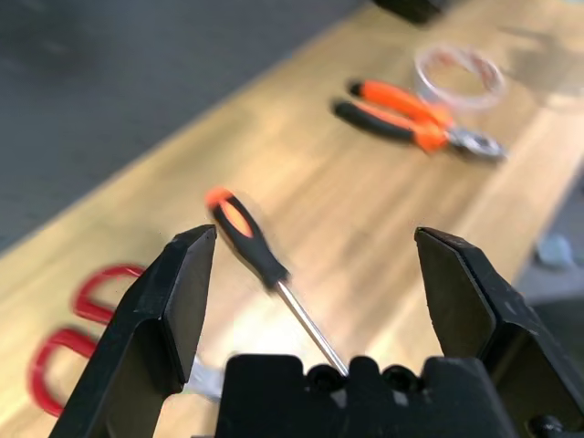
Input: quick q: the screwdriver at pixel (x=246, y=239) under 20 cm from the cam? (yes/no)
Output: No
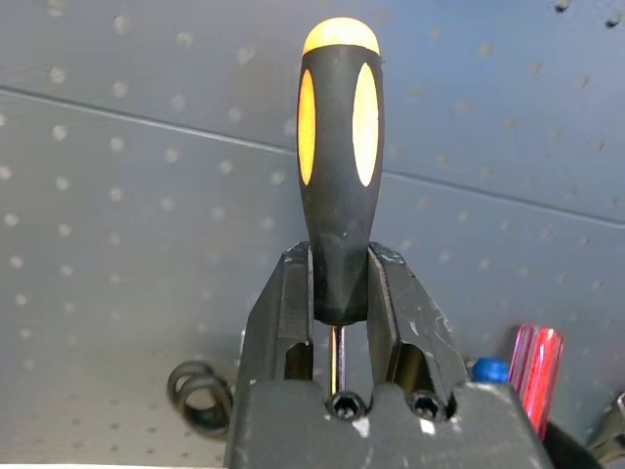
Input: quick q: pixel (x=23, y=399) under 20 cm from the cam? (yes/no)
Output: No
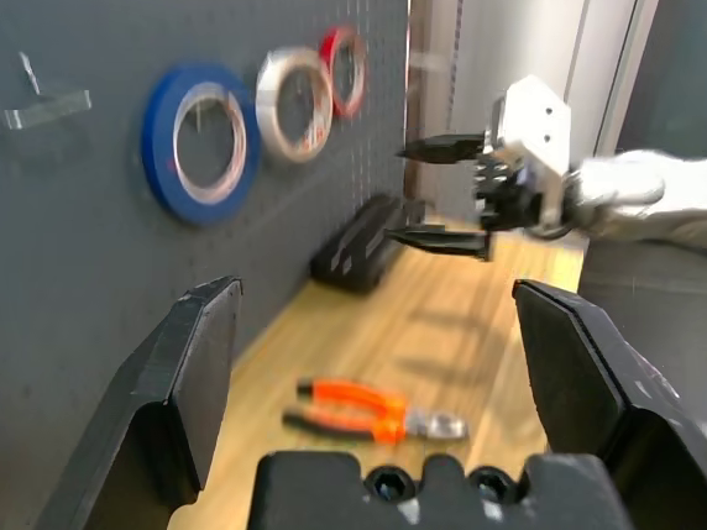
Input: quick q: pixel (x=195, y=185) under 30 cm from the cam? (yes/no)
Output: No
